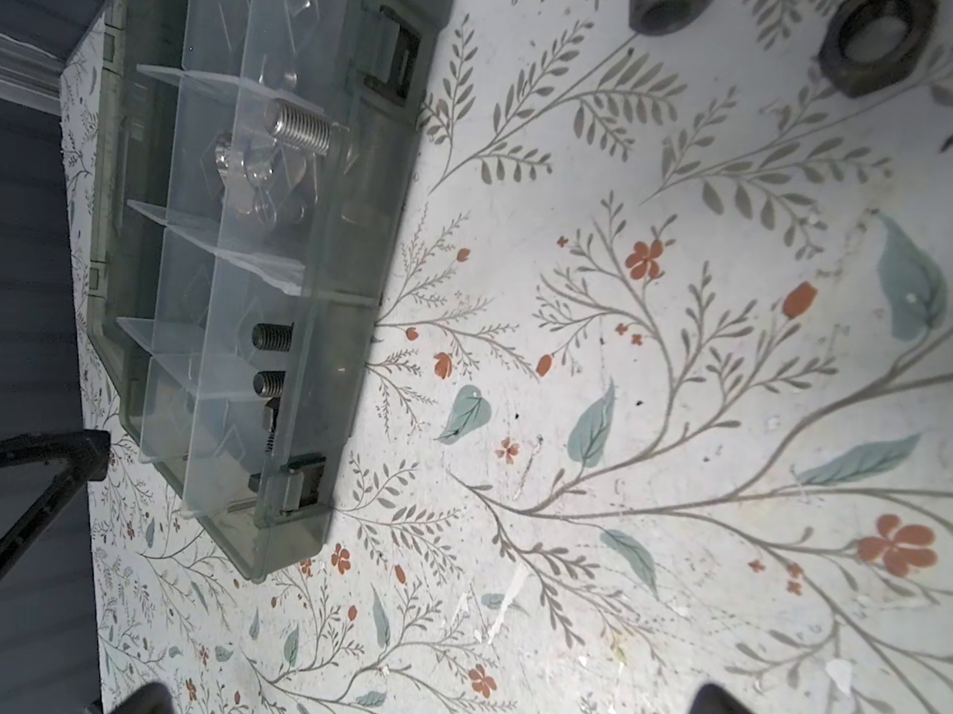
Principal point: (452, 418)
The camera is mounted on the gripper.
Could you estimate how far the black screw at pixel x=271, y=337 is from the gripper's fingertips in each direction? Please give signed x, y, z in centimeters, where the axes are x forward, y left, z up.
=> [18.2, 8.5, 9.0]
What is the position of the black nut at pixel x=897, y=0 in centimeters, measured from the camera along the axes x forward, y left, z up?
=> [12.7, -11.5, 9.6]
